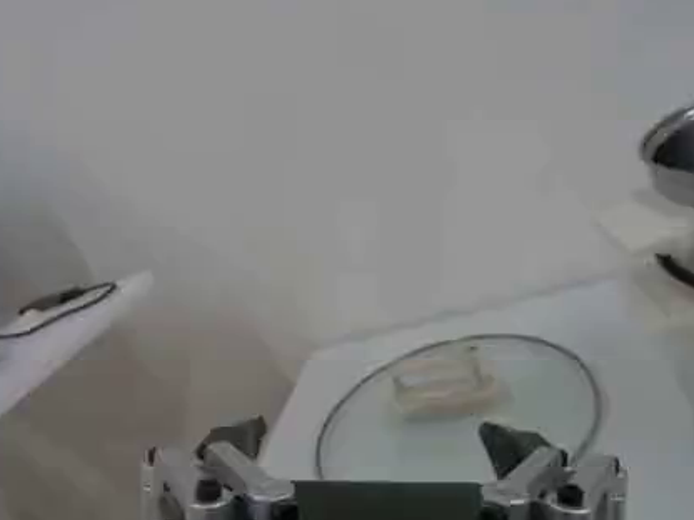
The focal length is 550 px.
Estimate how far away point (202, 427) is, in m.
0.98
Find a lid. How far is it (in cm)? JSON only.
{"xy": [507, 379], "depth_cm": 58.5}
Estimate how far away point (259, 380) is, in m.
0.91
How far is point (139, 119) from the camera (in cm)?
75.5
